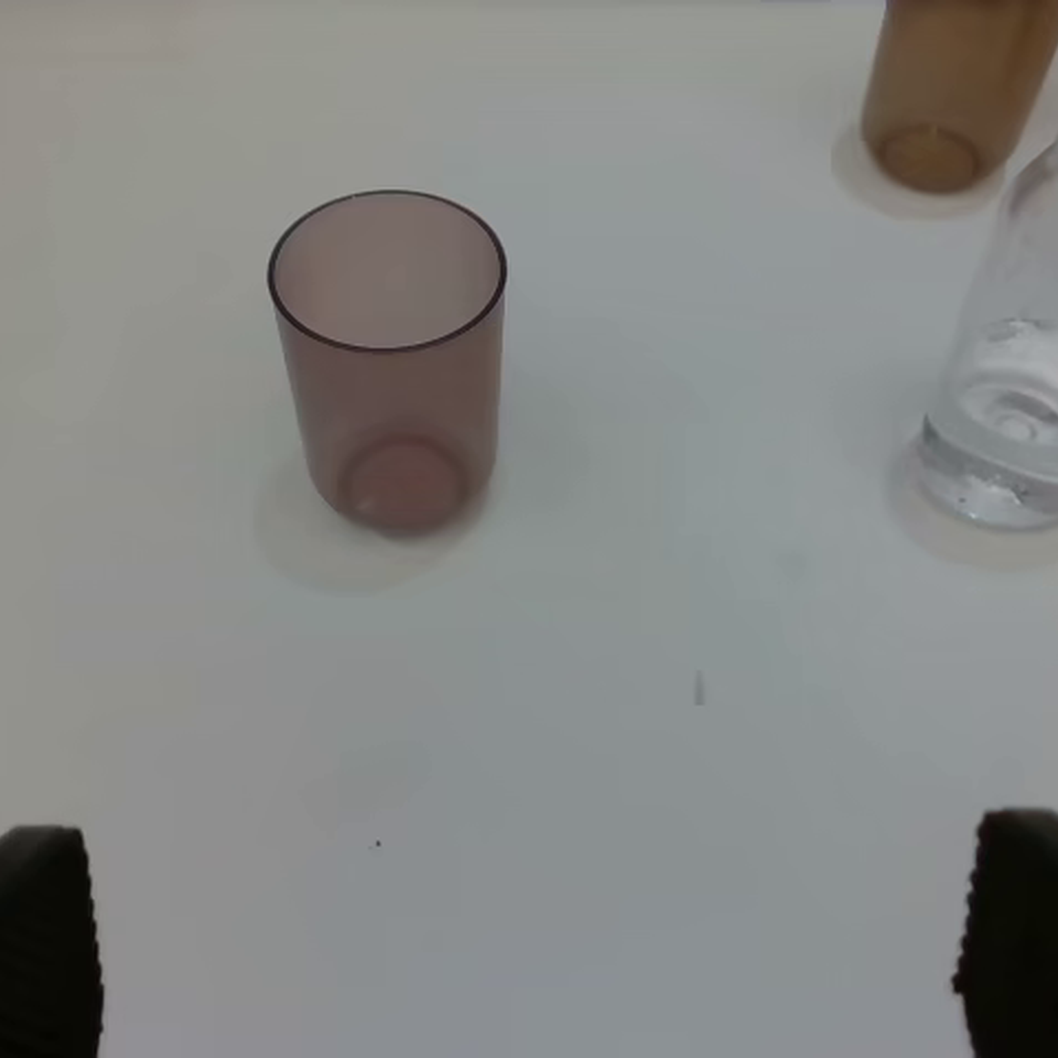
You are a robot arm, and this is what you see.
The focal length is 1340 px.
Operator: Please give distance of the white table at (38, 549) from the pinkish-brown cup at (389, 366). In cm, please. Leave out the unit.
Robot: 15.2
Operator: Longest visible extent of the pinkish-brown cup (cm)? Leave out the unit.
Robot: 11.5
Operator: From the camera, how far is the white table (cm)? Leave out the unit.
Robot: 46.2
Operator: What width must the gripper clear to close on the pinkish-brown cup (cm)? Leave out the unit.
Robot: 6.7
